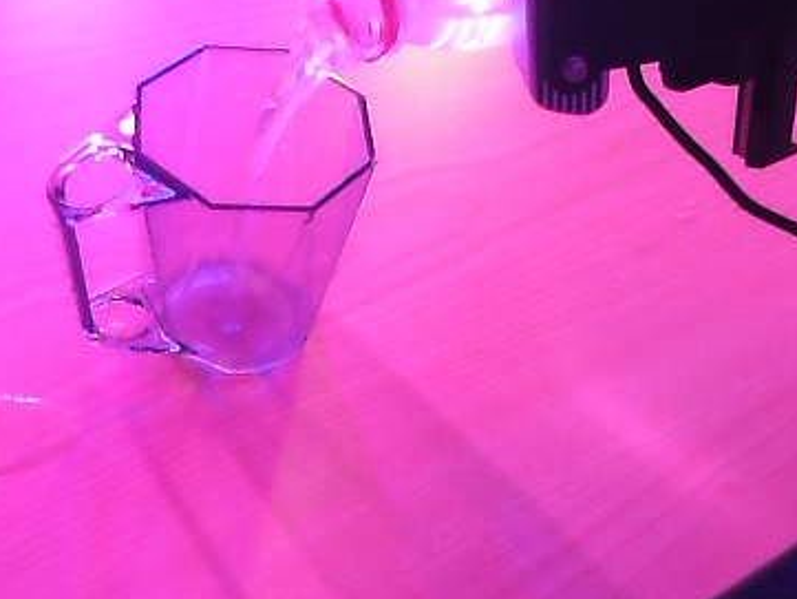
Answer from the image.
the mug at (219, 279) width across - 94 mm
